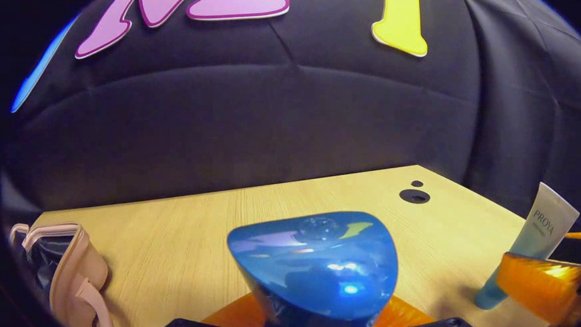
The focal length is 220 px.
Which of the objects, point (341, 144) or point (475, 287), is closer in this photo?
point (475, 287)

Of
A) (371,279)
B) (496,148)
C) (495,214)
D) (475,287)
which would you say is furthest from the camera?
(496,148)

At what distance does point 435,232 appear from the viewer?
245mm

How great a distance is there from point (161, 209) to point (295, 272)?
0.37 metres

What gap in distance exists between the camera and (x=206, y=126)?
1.031 feet

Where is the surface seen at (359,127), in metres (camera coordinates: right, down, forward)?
(0.129, -0.079, 0.383)

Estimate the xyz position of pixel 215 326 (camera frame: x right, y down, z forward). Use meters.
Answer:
(-0.038, 0.080, 0.064)

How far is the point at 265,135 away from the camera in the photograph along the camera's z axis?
349mm

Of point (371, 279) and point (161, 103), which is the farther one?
point (161, 103)

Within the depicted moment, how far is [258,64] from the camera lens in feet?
0.95

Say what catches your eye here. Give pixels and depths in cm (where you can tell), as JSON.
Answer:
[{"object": "tube", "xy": [543, 233]}, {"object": "light wooden table", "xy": [192, 239], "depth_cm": 26.3}, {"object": "open pink suitcase", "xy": [79, 277]}]

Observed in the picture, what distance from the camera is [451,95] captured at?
0.39 metres

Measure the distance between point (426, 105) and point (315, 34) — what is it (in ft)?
0.97

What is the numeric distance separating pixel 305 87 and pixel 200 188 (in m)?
0.27

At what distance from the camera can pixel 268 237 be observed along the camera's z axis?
68mm

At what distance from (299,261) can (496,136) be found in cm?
67.9

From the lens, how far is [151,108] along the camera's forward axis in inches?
10.74

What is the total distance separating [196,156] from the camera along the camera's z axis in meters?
0.34
